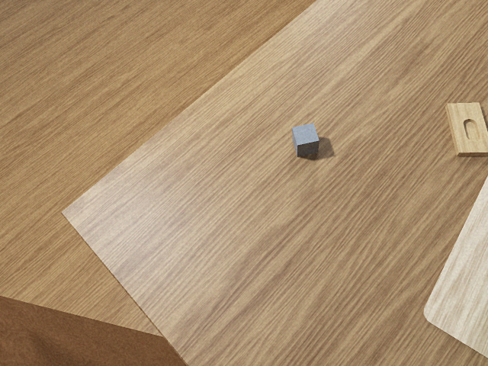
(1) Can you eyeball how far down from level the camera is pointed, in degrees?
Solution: Approximately 61 deg
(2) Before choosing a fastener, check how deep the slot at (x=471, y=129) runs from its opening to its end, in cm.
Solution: Approximately 0.5 cm
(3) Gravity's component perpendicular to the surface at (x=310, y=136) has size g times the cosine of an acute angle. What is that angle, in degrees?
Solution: Approximately 0 deg
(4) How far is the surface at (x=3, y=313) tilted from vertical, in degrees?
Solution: Approximately 0 deg
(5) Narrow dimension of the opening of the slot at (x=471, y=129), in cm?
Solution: Approximately 1.8 cm
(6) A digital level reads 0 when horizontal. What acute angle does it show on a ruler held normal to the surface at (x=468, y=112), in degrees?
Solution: Approximately 90 deg
